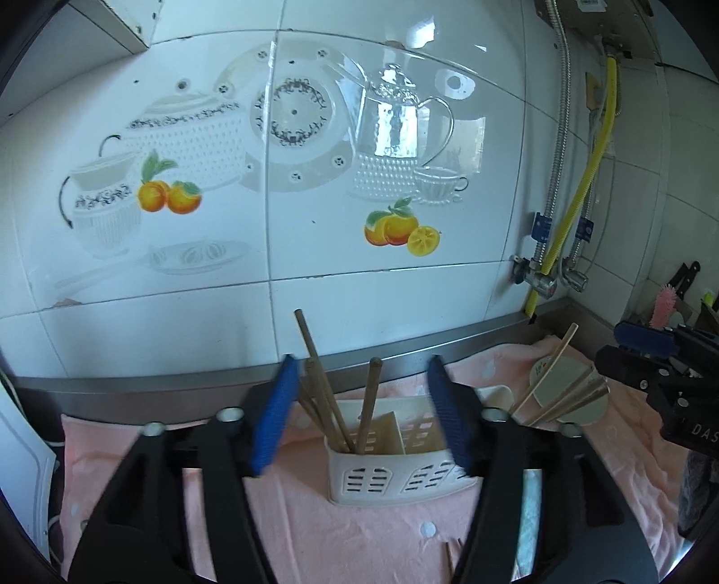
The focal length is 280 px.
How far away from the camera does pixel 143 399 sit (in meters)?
0.240

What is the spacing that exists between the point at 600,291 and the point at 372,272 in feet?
1.822

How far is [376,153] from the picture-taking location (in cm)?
24.8

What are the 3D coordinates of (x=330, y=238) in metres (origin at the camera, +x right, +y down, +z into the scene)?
(-0.032, -0.052, 0.272)

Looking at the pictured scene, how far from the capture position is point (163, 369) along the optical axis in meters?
0.260

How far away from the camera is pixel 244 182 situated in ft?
0.707

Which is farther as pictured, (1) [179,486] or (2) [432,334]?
(2) [432,334]

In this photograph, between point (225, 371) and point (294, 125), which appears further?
point (225, 371)

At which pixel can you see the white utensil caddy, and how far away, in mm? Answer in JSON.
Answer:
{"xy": [396, 476], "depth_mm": 214}

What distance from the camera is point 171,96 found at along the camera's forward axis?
0.149 meters

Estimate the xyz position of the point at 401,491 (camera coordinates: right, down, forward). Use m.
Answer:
(0.041, 0.213, 0.236)

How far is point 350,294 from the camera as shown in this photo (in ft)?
1.022

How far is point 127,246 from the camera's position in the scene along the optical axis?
0.624 feet

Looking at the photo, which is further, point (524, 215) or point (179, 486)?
point (524, 215)

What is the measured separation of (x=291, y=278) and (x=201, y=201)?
0.395 ft

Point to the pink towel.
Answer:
(315, 530)

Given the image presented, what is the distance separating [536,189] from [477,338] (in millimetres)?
259

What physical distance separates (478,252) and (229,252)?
312 millimetres

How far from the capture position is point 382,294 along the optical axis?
32.8 centimetres
